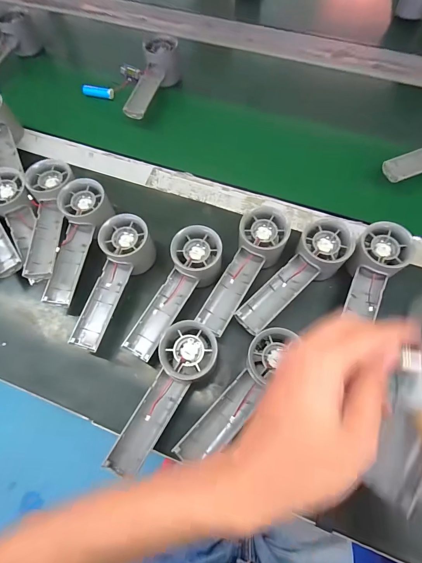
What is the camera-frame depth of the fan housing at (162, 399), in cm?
29.7
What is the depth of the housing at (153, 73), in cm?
50.1
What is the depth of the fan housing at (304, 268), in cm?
35.8
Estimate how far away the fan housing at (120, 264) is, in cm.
36.7
